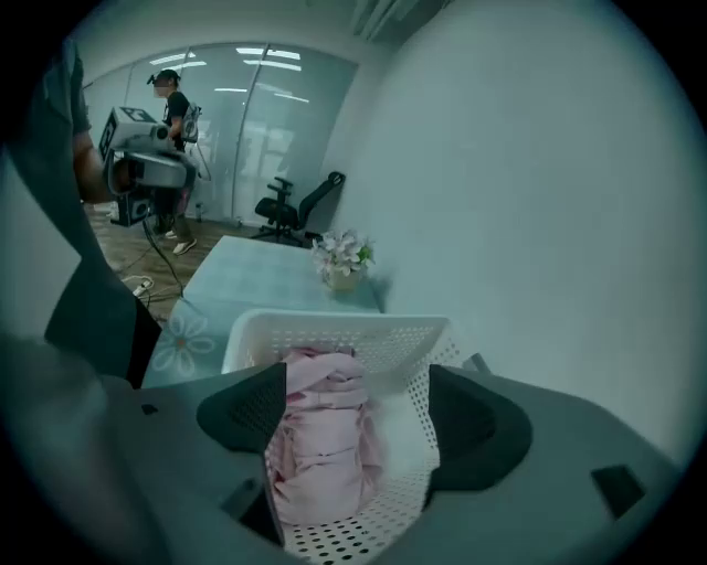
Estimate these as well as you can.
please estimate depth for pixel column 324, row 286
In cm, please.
61.0 centimetres
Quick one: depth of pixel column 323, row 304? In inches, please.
21.4 inches
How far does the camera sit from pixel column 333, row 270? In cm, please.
57.0 centimetres
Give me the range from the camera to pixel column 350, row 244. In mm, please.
539 millimetres
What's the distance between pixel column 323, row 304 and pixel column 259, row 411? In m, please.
0.494 metres
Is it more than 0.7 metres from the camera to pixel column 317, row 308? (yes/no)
No
